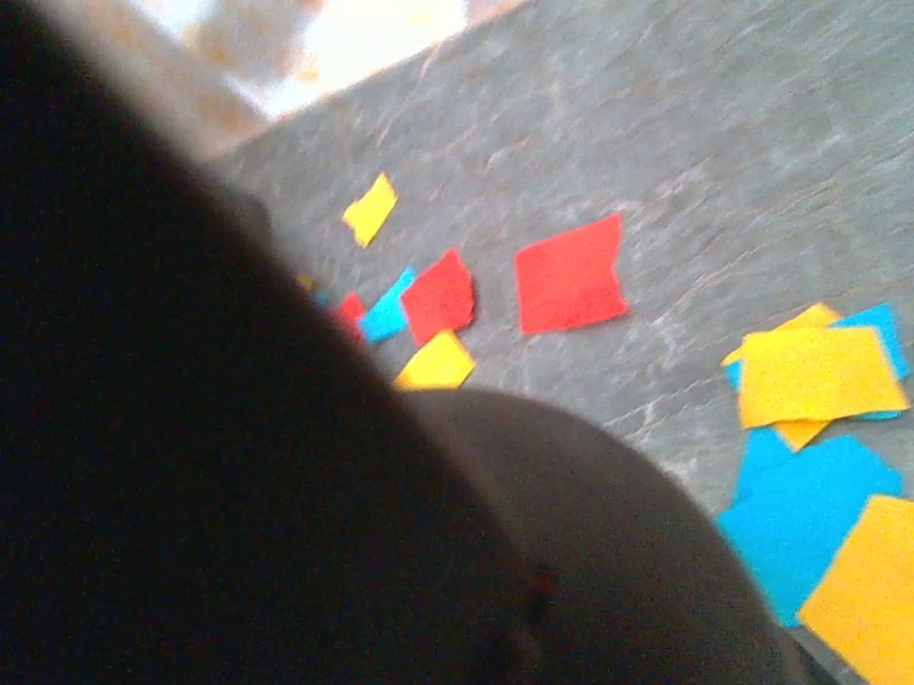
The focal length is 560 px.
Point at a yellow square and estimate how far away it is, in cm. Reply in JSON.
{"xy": [366, 214], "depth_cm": 45.2}
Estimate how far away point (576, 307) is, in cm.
30.7
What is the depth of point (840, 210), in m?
0.250
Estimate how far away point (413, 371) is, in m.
0.358
